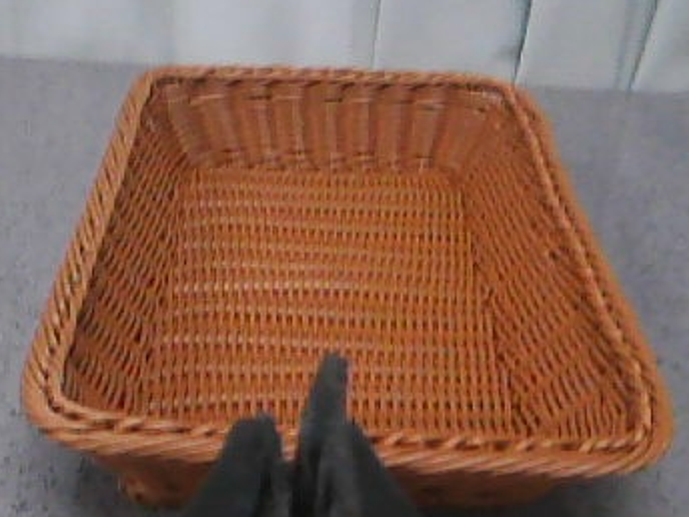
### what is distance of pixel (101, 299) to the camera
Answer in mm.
436 mm

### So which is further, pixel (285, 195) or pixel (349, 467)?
Pixel (285, 195)

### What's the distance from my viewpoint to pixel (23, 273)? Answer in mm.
529 mm

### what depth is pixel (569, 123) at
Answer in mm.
745 mm

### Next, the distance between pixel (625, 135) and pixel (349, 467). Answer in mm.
677 mm

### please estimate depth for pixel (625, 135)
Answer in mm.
735 mm

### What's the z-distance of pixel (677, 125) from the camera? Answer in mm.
755 mm

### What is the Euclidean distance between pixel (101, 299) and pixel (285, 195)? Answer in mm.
187 mm

